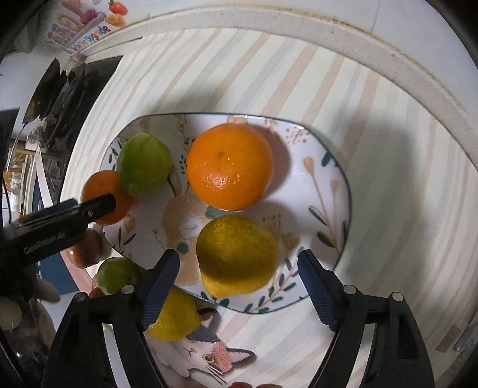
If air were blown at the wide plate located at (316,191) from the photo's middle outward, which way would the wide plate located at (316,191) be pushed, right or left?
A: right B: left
A
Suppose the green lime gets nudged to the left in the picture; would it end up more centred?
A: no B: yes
A
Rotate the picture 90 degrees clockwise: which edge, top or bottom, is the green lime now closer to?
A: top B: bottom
A
